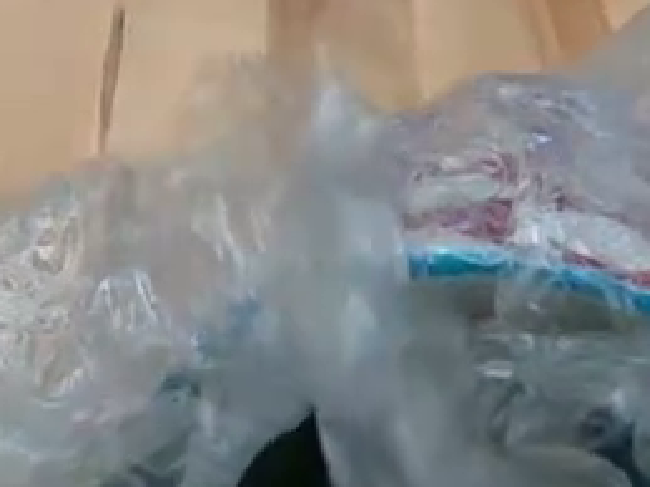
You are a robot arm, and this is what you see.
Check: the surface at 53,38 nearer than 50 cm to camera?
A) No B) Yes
B
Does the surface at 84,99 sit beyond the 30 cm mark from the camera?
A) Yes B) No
B
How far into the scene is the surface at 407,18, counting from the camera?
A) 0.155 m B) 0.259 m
B
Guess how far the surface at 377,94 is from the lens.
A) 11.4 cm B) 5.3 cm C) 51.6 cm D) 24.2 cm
D
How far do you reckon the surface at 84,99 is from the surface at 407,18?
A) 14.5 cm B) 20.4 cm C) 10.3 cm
C
